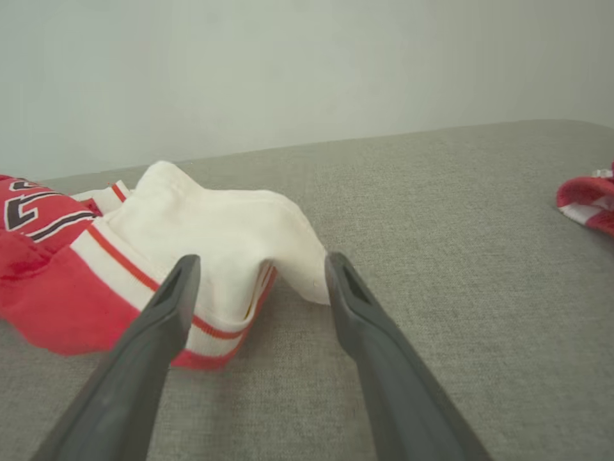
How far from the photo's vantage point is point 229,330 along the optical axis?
0.123m

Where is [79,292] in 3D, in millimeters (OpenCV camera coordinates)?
(-102, 27, 129)

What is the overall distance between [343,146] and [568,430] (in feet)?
0.967

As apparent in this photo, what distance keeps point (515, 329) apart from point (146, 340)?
15.8 centimetres

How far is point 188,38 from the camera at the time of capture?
460mm

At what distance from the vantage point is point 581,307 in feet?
0.520

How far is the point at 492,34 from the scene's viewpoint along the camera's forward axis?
0.471 m

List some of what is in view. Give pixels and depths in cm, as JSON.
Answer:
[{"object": "white sleeve", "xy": [222, 225], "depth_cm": 14.4}]

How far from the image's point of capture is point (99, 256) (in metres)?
0.133

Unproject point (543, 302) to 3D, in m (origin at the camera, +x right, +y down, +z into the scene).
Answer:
(0.116, 0.036, 0.162)

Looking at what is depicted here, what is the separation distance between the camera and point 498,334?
0.488 ft

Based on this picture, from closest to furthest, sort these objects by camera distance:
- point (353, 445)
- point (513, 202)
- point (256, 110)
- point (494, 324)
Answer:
1. point (353, 445)
2. point (494, 324)
3. point (513, 202)
4. point (256, 110)

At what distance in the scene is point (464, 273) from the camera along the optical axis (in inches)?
7.07

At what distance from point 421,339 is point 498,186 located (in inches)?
6.30

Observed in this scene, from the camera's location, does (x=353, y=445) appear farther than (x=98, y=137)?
No

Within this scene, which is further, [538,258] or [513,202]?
[513,202]

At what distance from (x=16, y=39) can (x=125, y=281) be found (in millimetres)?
580

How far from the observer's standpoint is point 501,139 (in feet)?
1.099
